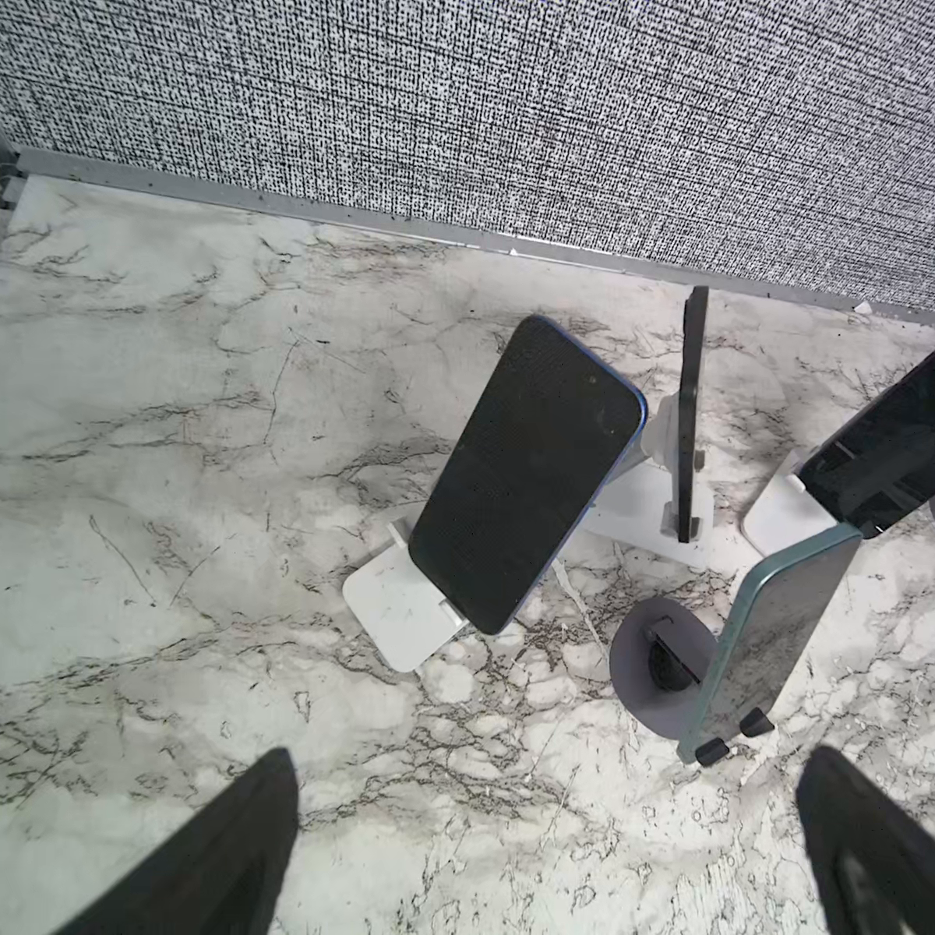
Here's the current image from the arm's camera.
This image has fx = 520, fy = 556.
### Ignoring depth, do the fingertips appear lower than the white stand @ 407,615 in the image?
Yes

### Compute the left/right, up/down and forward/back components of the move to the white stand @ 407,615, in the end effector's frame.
Left 8.1 centimetres; down 12.4 centimetres; forward 19.0 centimetres

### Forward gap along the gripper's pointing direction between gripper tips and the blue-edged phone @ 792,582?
12.1 centimetres

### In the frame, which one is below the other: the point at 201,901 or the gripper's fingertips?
The point at 201,901

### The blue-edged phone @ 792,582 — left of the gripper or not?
No

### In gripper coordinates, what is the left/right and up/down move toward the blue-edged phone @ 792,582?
Right 10.8 centimetres; down 5.0 centimetres

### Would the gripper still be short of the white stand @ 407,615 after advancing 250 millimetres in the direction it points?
No

